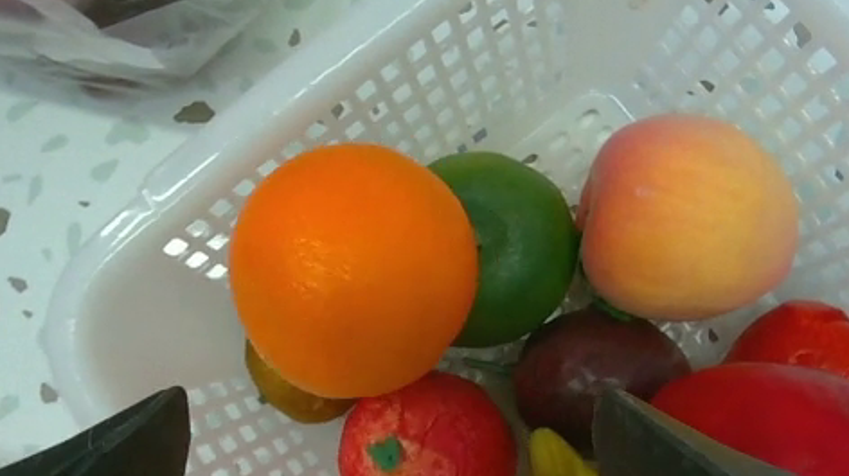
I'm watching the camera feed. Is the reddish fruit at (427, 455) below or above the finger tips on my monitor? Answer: below
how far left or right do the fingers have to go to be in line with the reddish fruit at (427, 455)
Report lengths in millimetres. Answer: right 12mm
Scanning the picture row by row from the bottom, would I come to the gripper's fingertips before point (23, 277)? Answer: yes
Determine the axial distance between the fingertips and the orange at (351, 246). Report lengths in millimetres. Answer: 54mm
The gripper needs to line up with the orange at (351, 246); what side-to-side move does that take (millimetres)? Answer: left 10mm
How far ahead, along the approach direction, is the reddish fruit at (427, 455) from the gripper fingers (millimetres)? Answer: 36mm
